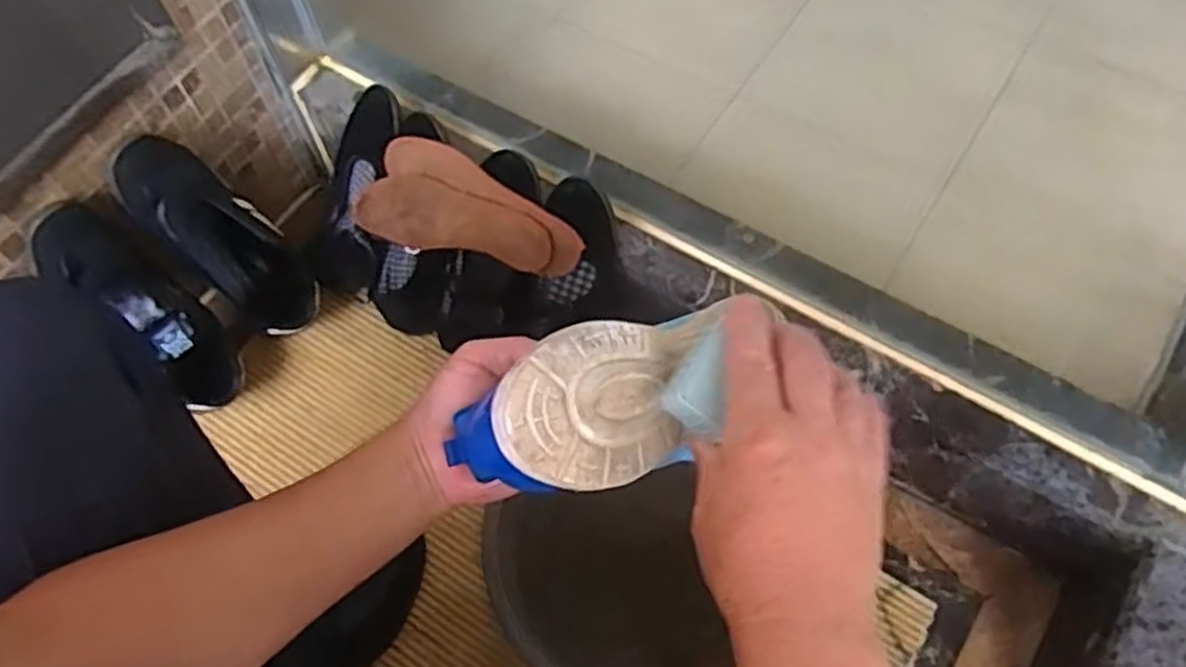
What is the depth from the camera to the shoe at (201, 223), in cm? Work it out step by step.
Edge pixels: (121, 148), (311, 319)
True size parallel to the image plane ≈ 27.1 cm
Apparent size = √((311 - 121)² + (319 - 148)²) = 256 px
Focal length ≈ 820 px
Depth = focal length × true size / apparent size = 820 × 27.1 / 256 = 86.8 cm
